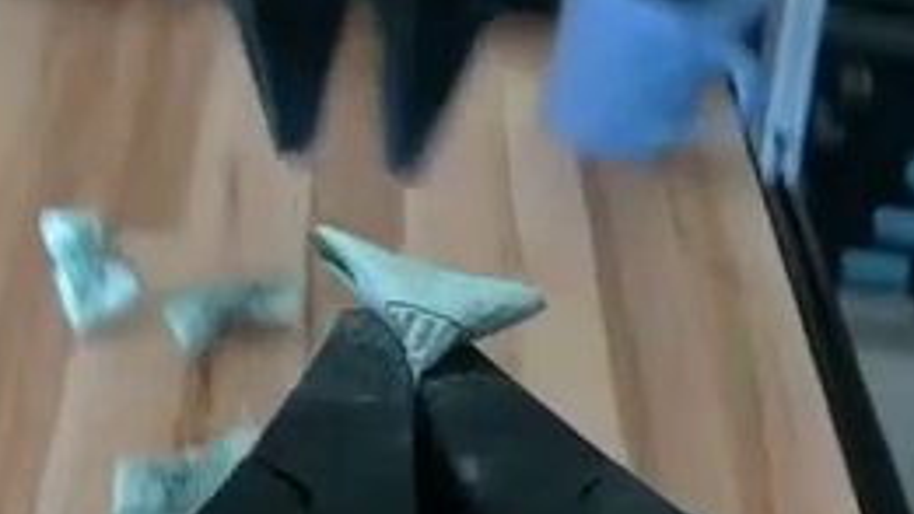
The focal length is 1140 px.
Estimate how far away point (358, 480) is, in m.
0.07
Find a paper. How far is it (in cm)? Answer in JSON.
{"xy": [239, 302], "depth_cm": 47.3}
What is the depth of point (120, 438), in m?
0.42
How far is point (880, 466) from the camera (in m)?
0.47
